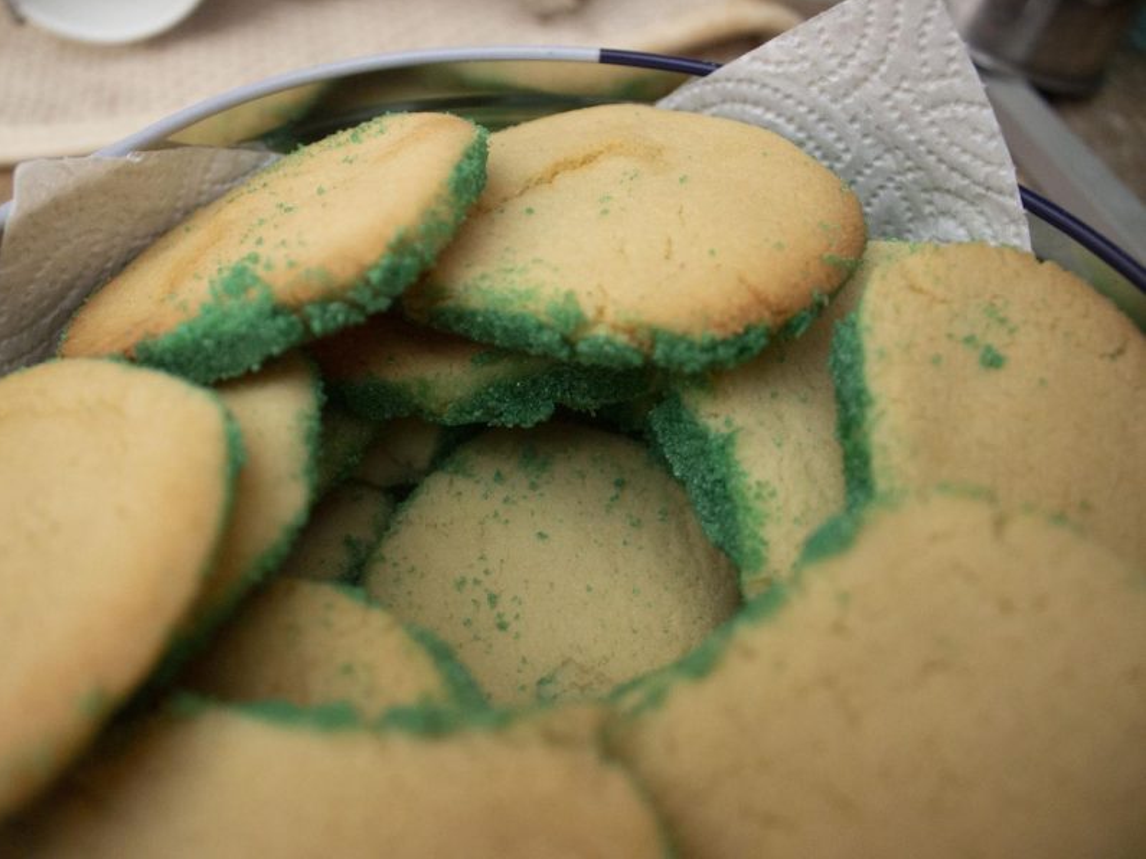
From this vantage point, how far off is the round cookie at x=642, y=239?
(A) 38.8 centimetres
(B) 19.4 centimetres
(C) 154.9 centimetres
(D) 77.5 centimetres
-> B
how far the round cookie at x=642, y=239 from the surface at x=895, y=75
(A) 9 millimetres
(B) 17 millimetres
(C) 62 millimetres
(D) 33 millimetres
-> C
